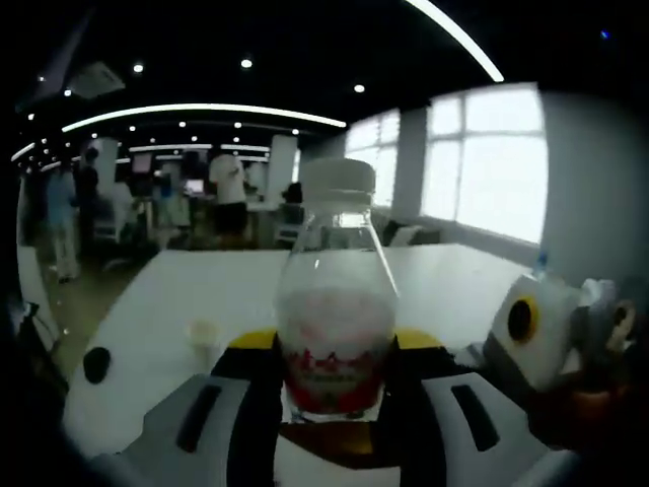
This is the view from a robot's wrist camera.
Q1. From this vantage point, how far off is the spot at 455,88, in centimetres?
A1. About 201.4 cm.

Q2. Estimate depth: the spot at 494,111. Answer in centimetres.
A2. Estimated at 162.8 cm.

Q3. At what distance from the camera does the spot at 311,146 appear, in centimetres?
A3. Looks like 555.0 cm.

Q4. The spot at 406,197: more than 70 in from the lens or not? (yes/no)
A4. Yes.

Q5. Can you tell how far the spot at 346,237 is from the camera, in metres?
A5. Close to 0.086 m.

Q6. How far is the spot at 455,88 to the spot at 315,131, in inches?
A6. About 145.2 in.

